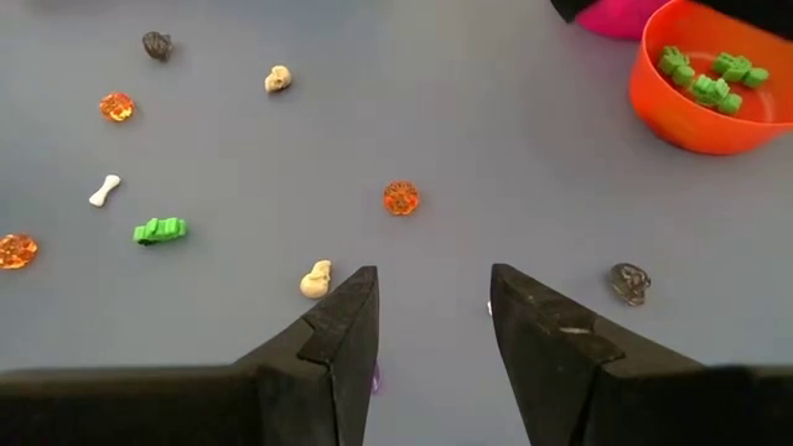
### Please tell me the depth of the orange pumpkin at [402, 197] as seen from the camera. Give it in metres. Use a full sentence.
From where the picture was taken, the orange pumpkin at [402, 197] is about 0.266 m away.

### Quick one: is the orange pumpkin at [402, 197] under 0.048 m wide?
yes

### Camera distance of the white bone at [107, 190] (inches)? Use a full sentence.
In camera coordinates, the white bone at [107, 190] has a depth of 11.3 in.

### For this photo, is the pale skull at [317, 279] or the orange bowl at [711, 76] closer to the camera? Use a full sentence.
Measured from the camera, the closer of the pale skull at [317, 279] and the orange bowl at [711, 76] is the pale skull.

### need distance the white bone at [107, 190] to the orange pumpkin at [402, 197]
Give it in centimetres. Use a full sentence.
The white bone at [107, 190] and the orange pumpkin at [402, 197] are 21.2 cm apart.

